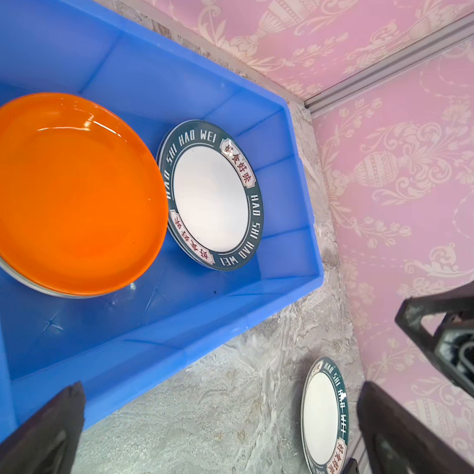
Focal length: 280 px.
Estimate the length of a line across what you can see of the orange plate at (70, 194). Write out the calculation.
Physical size ≈ 14.6 cm
Edges: (57, 93), (90, 297)
Size in the image = √((90 − 57)² + (297 − 93)²) = 207 px
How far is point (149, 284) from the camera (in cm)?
29.2
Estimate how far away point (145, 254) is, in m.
0.255
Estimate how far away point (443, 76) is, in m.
0.597
